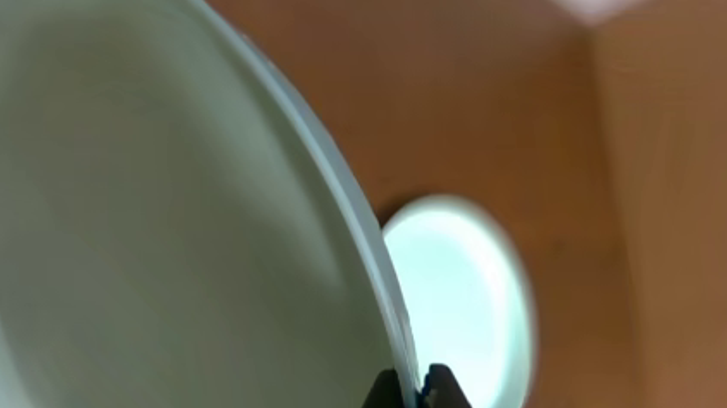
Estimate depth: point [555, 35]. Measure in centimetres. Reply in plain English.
The camera sees point [555, 35] at a depth of 69.6 cm.

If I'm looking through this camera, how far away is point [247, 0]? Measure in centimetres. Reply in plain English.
Point [247, 0] sits 39.5 cm from the camera.

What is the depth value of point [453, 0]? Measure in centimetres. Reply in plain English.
From the lens, point [453, 0] is about 56.4 cm away.

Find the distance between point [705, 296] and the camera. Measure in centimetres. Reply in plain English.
Looking through the camera, point [705, 296] is about 60.3 cm away.

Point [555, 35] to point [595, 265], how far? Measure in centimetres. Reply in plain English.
The Euclidean distance from point [555, 35] to point [595, 265] measures 29.7 cm.

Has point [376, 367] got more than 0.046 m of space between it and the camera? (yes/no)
Yes

